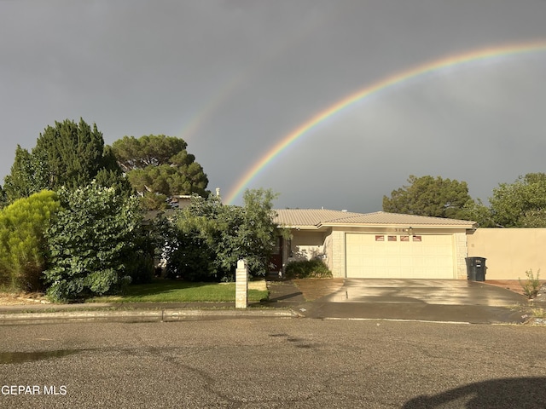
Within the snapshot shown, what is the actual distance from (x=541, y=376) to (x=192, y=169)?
35406 mm

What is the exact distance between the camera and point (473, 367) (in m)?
5.64

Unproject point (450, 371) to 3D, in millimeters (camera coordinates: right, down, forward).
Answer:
(2381, 2244, 5445)

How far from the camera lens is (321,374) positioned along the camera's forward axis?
5.29m

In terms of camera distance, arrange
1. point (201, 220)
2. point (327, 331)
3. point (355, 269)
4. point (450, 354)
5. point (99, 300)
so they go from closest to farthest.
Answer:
point (450, 354) < point (327, 331) < point (99, 300) < point (201, 220) < point (355, 269)

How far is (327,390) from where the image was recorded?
15.3ft

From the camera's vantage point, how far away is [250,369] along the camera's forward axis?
5484 mm

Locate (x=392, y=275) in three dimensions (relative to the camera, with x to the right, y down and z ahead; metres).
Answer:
(5.94, 3.55, 20.19)

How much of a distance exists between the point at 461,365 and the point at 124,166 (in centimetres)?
3778

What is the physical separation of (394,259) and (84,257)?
14.4m

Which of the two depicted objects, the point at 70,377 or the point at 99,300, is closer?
the point at 70,377

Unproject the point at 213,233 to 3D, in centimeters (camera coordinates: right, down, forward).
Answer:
(-249, 120, 1697)

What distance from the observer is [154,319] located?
10.0 metres

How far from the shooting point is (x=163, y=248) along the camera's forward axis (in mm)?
18234

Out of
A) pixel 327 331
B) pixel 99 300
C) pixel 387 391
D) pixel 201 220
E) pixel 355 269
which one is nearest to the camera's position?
pixel 387 391

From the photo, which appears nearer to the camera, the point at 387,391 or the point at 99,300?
the point at 387,391

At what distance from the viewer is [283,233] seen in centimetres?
1791

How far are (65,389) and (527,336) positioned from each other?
810cm

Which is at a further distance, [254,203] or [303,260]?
[303,260]

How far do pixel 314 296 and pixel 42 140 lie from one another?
17.7 meters

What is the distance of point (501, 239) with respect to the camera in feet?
65.8

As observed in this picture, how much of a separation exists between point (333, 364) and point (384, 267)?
50.2ft

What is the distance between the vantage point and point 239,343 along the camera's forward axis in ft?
23.4
